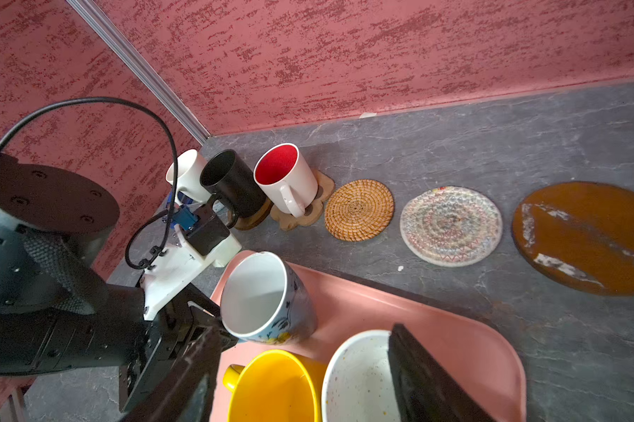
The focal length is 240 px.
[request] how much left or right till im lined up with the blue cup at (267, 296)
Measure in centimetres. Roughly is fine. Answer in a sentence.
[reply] The lateral move that lines the hand up with the blue cup at (267, 296) is 4 centimeters to the left.
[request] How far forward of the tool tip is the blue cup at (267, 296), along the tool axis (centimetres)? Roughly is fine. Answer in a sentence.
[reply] In the pointing direction, the distance still to close between the jaws and the blue cup at (267, 296) is 15 centimeters.
